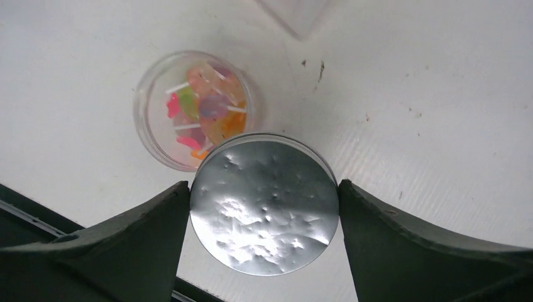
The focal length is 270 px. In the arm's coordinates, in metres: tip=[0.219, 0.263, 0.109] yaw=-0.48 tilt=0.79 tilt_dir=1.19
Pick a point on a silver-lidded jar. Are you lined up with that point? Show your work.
Silver-lidded jar: at (265, 199)
Where the gripper would land if lowered straight down: (264, 185)
Error right in the picture ≈ 0.001 m
Error up in the picture ≈ -0.005 m
Picture right, in the arm's axes = (cos(yaw), sin(yaw)) = (cos(-0.48), sin(-0.48)) = (0.887, -0.462)
Picture up, in the arm's axes = (-sin(yaw), cos(yaw)) = (0.462, 0.887)
Move = error right × picture right + error up × picture up = 0.001 × (0.887, -0.462) + (-0.005) × (0.462, 0.887) = (-0.001, -0.005) m
New position = tip + move = (0.219, 0.263) + (-0.001, -0.005) = (0.218, 0.258) m
Distance to move = √((-0.001)² + (-0.005)²) = 0.005 m
Lined up (within 0.02 m)? 0.005 < 0.02, so yes
